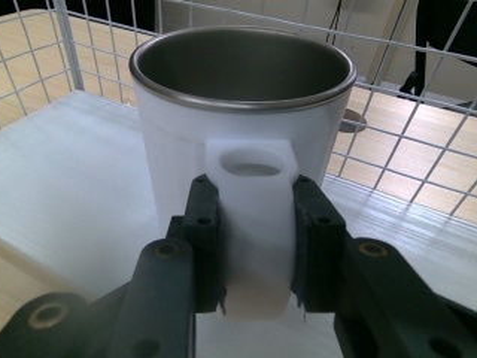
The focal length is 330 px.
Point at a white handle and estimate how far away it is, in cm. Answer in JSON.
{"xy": [251, 188], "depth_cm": 7.9}
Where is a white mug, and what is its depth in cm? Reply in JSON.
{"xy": [273, 120], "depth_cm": 8.8}
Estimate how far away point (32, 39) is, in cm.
45.0
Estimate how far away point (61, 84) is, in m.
0.35
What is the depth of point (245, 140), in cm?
9.1
